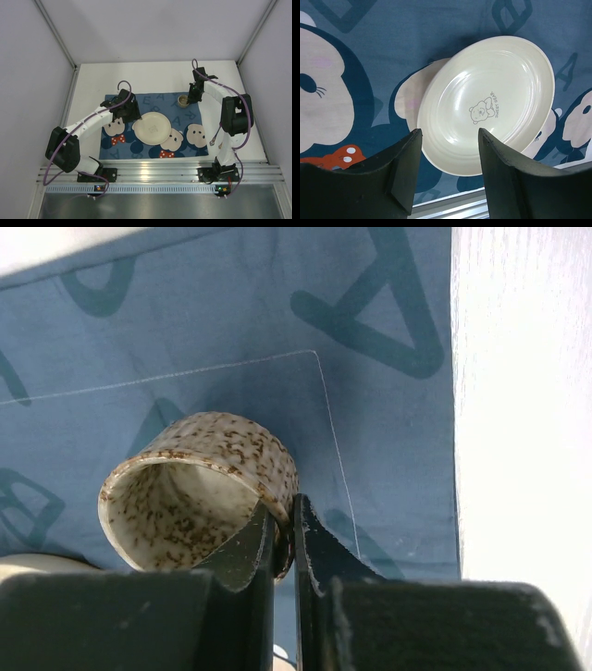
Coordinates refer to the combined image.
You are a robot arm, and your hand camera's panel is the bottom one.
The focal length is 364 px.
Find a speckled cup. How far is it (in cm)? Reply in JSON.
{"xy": [208, 458], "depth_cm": 11.6}
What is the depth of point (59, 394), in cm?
18.5
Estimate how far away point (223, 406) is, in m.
0.167
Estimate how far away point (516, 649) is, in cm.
3.0
